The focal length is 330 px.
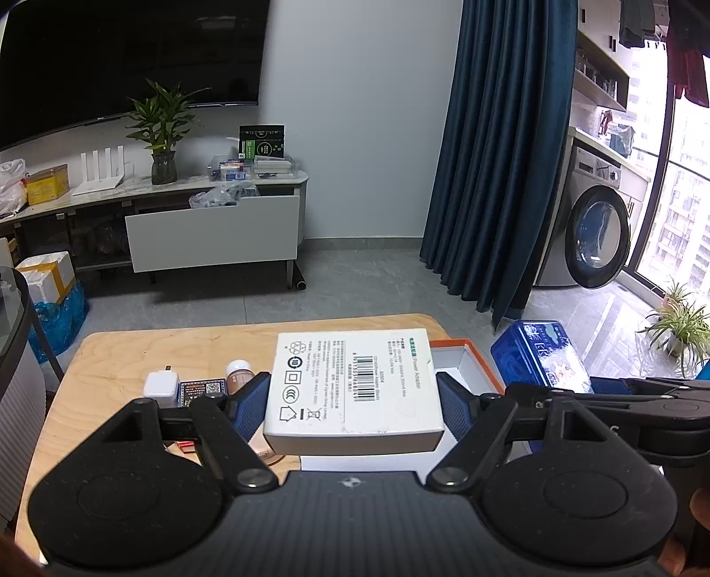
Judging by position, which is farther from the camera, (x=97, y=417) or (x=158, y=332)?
(x=158, y=332)

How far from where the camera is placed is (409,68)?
1.286m

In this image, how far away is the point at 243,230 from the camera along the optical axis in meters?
1.052

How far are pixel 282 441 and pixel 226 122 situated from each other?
149.3 cm

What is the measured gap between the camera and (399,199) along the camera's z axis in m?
1.696

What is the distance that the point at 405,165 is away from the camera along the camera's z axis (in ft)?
5.210

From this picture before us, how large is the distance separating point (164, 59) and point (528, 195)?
153.6cm

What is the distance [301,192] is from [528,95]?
3.104 ft

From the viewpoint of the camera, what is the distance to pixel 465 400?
0.375ft

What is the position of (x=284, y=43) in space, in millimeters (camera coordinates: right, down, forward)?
(-302, -1135, 1082)

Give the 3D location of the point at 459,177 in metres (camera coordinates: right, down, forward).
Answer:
(0.476, -0.574, 1.367)

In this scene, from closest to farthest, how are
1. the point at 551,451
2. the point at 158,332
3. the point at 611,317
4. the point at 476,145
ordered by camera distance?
the point at 551,451 < the point at 158,332 < the point at 476,145 < the point at 611,317

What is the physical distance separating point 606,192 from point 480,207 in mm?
655

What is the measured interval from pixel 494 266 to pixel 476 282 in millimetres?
142

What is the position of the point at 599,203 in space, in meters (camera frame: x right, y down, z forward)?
(1.195, -0.489, 1.225)

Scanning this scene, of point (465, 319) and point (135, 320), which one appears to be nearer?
point (135, 320)

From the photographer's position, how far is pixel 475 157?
1.226 meters

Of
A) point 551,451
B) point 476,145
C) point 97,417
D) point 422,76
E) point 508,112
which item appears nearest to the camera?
point 551,451

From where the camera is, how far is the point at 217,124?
121.1 cm

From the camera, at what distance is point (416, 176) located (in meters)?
1.644

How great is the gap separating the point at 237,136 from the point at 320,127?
382mm

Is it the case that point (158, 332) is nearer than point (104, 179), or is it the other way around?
point (158, 332)

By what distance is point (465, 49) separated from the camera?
3.698 feet
